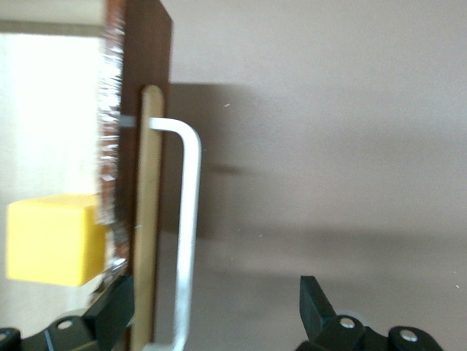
Work out how much the end effector should move sideways and vertically to point at the block. Measure in centimeters. Round it.
Left by 10 centimetres / up by 2 centimetres
What's the vertical misalignment between the gripper heading and the white U-shaped bar handle, seen in the wrist cam, in centimeters? Round it.
Up by 8 centimetres
Tell me whether the jaws would still fall short of the white U-shaped bar handle once pushed 1.5 centimetres along their axis.
Yep
